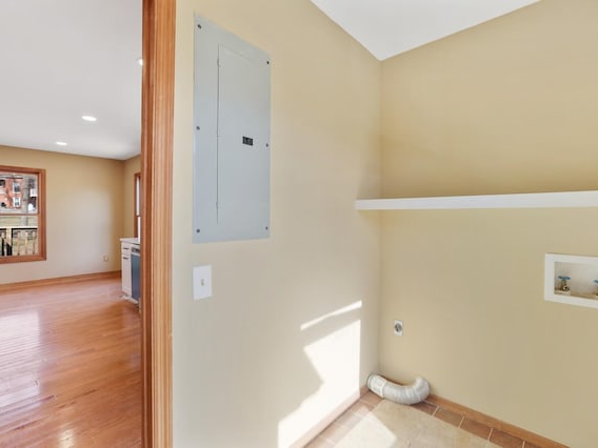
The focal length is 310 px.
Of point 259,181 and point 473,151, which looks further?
point 473,151

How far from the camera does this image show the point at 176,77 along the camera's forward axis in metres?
1.12

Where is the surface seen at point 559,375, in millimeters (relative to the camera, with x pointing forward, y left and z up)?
(1653, -1398, -817)

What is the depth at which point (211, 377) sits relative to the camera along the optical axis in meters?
1.26

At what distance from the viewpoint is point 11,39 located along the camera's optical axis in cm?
213

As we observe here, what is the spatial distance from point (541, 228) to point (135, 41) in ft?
9.35

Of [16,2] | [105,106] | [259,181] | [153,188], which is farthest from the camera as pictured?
[105,106]

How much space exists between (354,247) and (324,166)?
581 millimetres

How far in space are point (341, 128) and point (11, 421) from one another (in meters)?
2.77

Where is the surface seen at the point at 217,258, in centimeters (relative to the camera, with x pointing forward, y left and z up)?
(128, 34, -14)

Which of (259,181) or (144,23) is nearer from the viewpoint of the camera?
(144,23)

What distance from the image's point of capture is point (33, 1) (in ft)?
5.81

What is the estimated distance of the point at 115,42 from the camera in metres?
2.20

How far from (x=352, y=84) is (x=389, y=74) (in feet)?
1.51

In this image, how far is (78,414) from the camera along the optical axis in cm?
204

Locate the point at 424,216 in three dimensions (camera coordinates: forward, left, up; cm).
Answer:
(209, -85, 5)

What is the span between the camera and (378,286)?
7.48ft

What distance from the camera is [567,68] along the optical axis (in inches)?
63.8

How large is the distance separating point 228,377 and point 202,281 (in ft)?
1.48

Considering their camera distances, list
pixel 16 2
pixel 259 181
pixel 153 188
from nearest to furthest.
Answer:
1. pixel 153 188
2. pixel 259 181
3. pixel 16 2

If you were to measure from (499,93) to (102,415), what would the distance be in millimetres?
3206

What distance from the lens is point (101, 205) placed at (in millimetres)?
6419

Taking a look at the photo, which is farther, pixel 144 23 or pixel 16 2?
pixel 16 2
